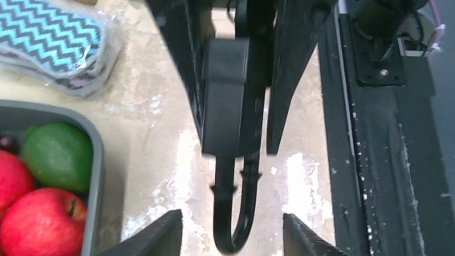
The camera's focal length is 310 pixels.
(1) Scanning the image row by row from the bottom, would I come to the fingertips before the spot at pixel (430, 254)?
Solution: No.
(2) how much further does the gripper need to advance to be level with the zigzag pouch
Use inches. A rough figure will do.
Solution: Looking down the gripper's axis, the fingertips are behind the zigzag pouch by 11 in.
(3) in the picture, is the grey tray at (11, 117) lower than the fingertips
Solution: No.
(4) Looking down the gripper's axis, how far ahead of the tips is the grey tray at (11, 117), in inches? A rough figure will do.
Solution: The fingertips would draw even with the grey tray after a forward move of 8 in.
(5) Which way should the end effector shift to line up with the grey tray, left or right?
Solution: In this image, the grey tray sits on the gripper's left.
